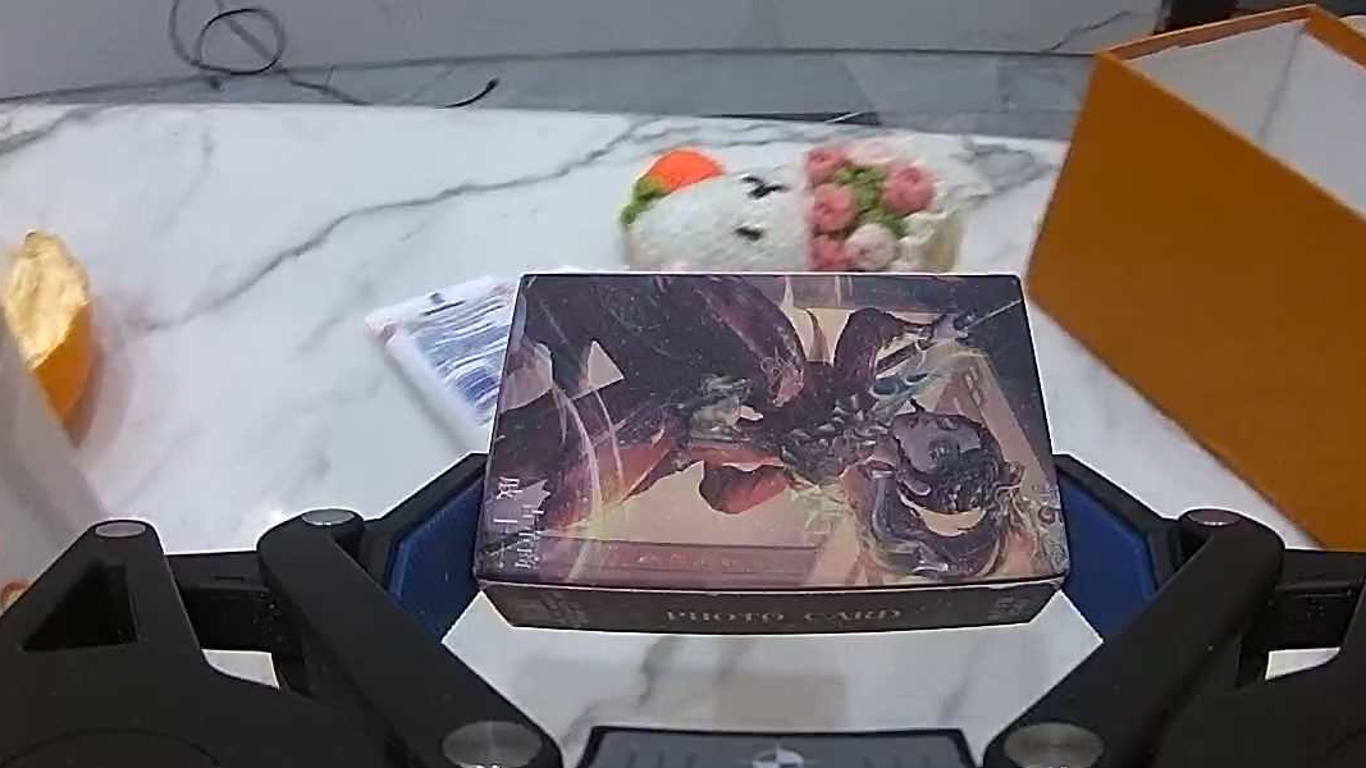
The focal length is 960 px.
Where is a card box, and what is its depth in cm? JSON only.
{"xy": [771, 440], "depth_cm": 12.3}
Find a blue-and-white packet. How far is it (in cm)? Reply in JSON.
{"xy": [448, 332], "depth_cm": 31.5}
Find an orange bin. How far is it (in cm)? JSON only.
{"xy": [1325, 332], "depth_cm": 27.5}
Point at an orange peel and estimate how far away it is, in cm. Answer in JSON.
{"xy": [51, 312], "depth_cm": 26.2}
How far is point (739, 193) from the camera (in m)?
0.306
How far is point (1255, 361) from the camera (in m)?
0.302
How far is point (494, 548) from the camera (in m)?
0.111
